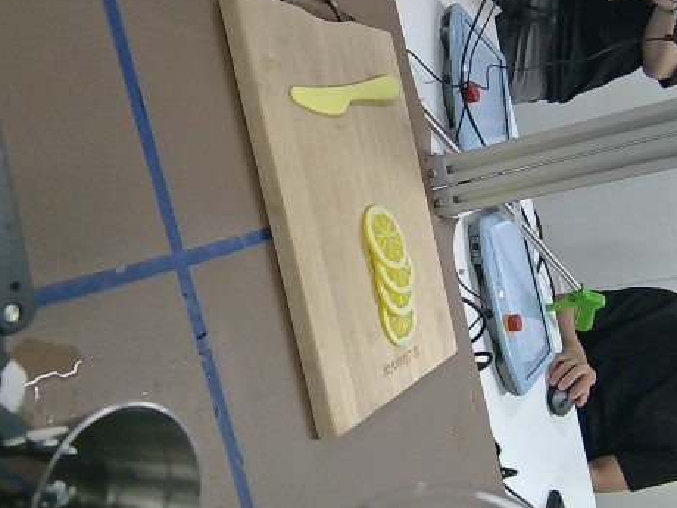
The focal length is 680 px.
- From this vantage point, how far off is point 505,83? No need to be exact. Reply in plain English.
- About 125 centimeters.
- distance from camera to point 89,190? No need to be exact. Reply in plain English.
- Its depth is about 38 centimeters.
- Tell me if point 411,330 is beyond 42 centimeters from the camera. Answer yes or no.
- yes
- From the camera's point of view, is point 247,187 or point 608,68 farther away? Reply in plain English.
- Point 608,68 is deeper.
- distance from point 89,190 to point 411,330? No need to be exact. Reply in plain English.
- Around 32 centimeters, point to point.
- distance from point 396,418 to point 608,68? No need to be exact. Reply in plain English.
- I'd say 131 centimeters.
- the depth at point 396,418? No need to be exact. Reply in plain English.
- It's 60 centimeters away.
